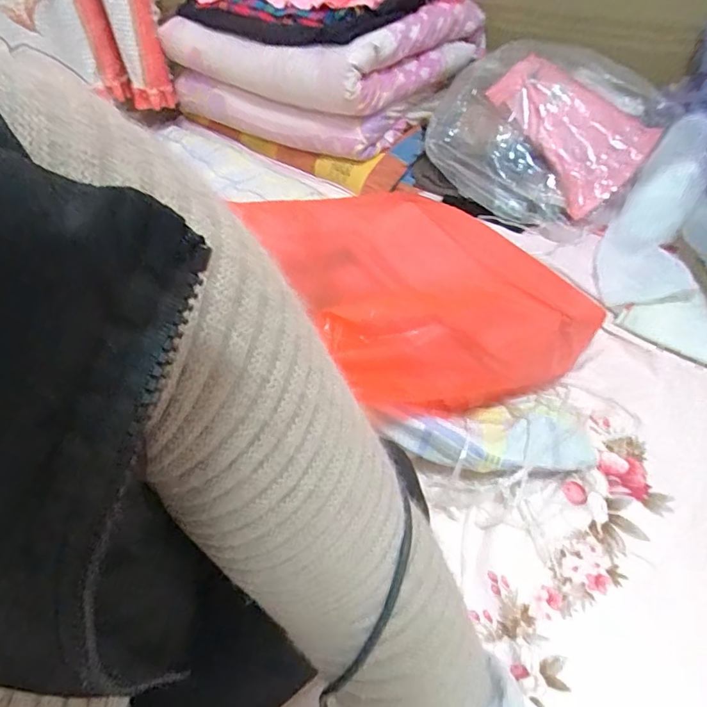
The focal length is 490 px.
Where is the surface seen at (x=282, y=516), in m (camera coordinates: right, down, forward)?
(-0.029, 0.065, 0.198)

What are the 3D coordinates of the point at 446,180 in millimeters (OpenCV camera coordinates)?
(189, -350, 1001)

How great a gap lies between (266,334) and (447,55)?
1.084 m

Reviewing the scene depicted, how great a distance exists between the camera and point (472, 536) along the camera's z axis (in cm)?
53.0

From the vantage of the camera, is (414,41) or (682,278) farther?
(414,41)

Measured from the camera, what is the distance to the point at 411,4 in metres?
0.988

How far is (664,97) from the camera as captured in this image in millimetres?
877

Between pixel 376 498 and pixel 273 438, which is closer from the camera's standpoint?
pixel 273 438

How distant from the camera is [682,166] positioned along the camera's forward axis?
798mm

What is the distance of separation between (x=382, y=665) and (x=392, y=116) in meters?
1.039

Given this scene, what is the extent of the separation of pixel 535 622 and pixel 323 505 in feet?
1.180

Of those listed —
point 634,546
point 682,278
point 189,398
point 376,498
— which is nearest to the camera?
point 189,398

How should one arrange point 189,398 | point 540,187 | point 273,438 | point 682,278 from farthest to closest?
point 540,187, point 682,278, point 273,438, point 189,398

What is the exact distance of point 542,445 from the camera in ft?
1.794

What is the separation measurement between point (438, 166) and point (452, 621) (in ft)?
3.012

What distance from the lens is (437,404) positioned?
0.599m

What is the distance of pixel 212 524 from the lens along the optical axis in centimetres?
19.4

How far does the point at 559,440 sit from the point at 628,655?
20.5 cm

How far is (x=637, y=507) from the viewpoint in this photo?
533 mm

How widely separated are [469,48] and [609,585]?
3.505 ft

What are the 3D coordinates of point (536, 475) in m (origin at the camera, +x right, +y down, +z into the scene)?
(0.210, 0.140, 0.565)

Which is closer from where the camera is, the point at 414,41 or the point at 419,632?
the point at 419,632

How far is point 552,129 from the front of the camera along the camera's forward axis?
0.896 m
